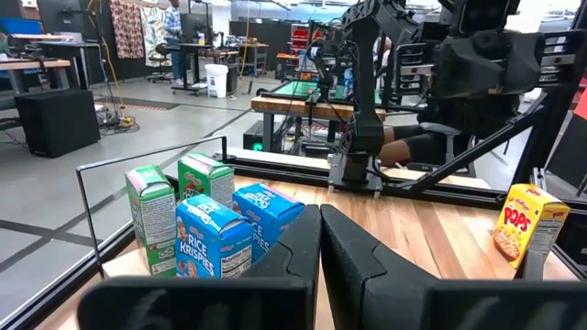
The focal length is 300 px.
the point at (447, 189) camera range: 69.5cm
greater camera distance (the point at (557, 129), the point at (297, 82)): The point at (297, 82)
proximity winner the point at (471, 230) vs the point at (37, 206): The point at (471, 230)
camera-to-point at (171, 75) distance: 532.7cm
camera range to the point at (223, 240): 25.0cm
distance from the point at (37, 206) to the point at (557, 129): 260.8cm
